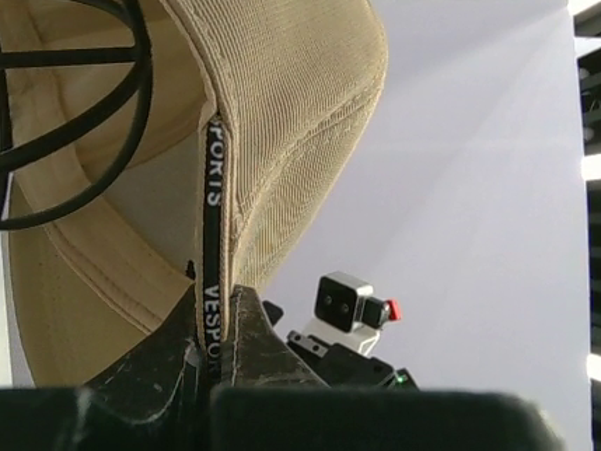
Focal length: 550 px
The surface at 411,158 is how far from the surface at 398,38? Answer in centimetres. Answer: 19.7 cm.
I need to know if the surface at 520,76 is closer than 50 cm to the camera. Answer: No.
Tell me the distance between the camera and the surface at 587,296. Answer in centimetres. Answer: 99.2 cm.
Which object has the greater depth, the surface at 411,158 or the surface at 328,287? Answer: The surface at 411,158.
What is the distance between the camera and the surface at 440,385? Answer in centimetres. Answer: 93.6 cm.
At what distance from the camera does the surface at 398,38 appear? Answer in centimetres. Answer: 91.7 cm.
How distant is the surface at 440,385 from the surface at 552,251? Answer in centimetres. Answer: 29.8 cm.
The surface at 552,251 — depth? Answer in centimetres. Answer: 97.5 cm.
